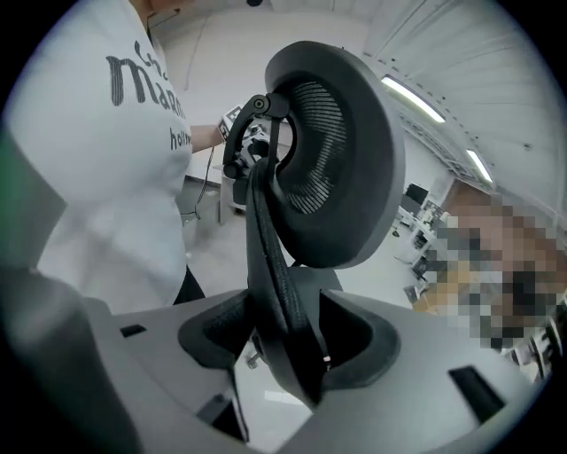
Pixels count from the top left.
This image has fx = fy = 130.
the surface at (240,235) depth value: 161.6cm
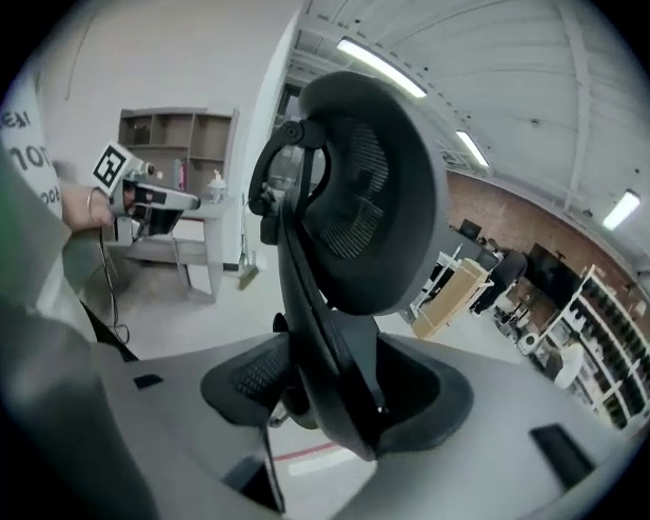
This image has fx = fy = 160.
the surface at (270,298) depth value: 129.9cm
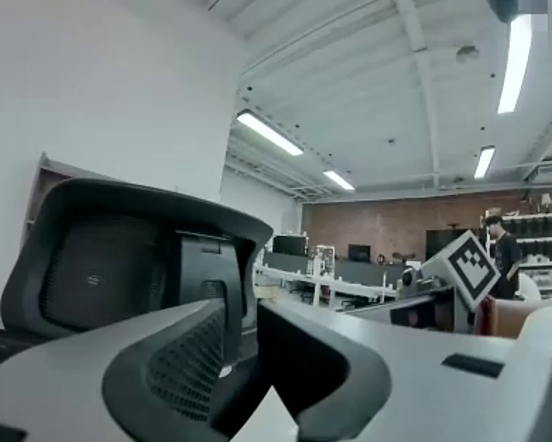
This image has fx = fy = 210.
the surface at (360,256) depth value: 486.0cm
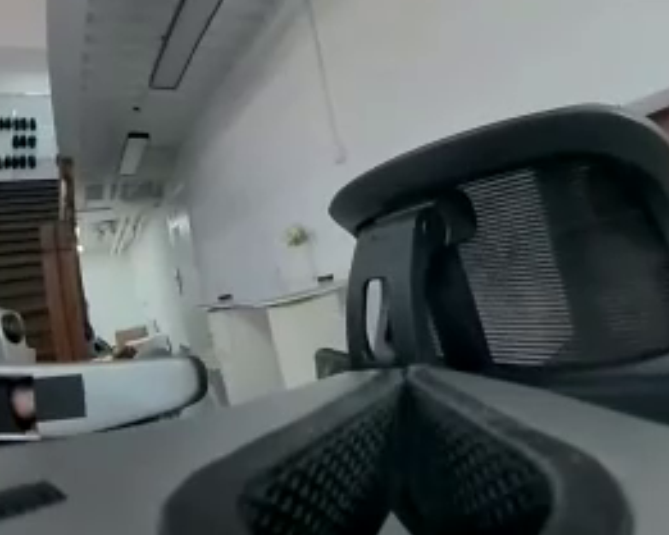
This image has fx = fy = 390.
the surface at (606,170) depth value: 16.0cm
